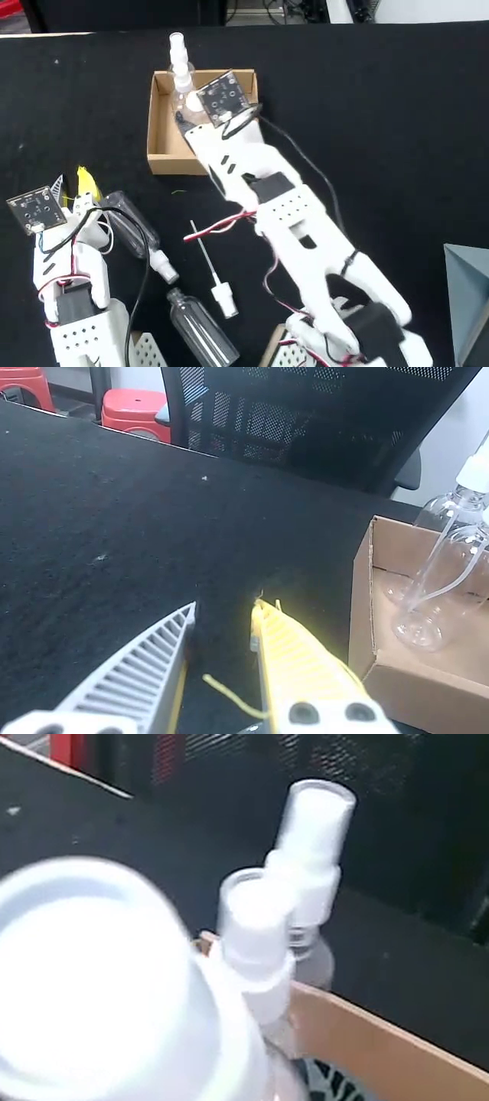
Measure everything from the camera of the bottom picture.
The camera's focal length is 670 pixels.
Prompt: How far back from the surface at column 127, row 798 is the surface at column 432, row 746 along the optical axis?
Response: The gap is 9.0 cm.

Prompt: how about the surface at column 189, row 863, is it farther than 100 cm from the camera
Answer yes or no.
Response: no

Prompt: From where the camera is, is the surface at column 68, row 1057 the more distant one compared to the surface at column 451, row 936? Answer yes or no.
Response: no

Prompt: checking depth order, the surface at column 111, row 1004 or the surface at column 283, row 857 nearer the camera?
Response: The surface at column 111, row 1004 is nearer the lens.

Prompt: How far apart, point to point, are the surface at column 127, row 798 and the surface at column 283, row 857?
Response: The distance is about 25.1 cm.

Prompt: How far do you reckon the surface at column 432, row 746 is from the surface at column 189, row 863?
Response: They're about 23.9 cm apart.

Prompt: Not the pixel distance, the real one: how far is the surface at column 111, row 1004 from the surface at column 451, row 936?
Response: My estimate is 33.6 cm.

